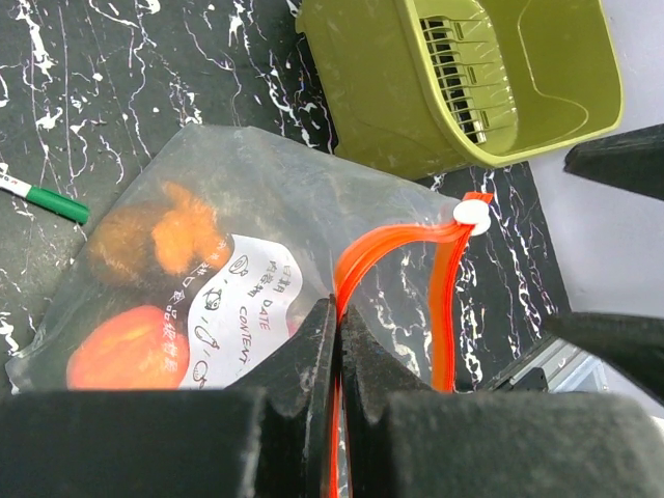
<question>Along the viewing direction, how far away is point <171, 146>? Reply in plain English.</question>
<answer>It's 390 mm away.</answer>
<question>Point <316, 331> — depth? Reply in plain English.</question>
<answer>It's about 110 mm away.</answer>
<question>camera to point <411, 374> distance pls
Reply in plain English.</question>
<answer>About 84 mm.</answer>
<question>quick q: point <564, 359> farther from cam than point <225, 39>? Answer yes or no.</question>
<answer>Yes.</answer>
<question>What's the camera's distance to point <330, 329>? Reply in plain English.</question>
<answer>Somewhere near 114 mm.</answer>
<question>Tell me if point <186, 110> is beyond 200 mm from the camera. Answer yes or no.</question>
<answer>Yes.</answer>
